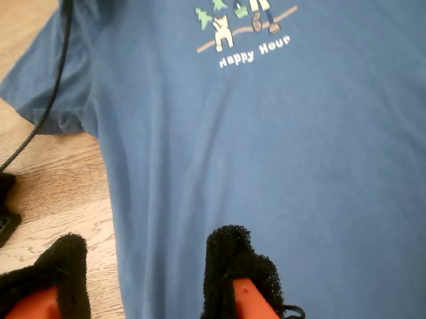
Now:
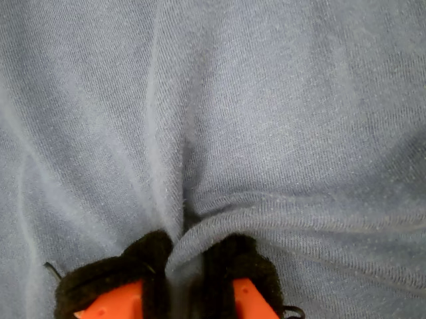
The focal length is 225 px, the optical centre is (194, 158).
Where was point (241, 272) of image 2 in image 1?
on the gripper
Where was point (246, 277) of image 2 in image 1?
on the gripper
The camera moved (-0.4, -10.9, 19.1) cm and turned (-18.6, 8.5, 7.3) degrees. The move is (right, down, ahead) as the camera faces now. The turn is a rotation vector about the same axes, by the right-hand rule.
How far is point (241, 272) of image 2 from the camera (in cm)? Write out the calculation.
Same point in image 1: it moves with the camera, so can't triangulate
Depth ≈ 8.0 cm
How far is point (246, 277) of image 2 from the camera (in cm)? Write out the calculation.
Same point in image 1: it moves with the camera, so can't triangulate
Depth ≈ 8.0 cm
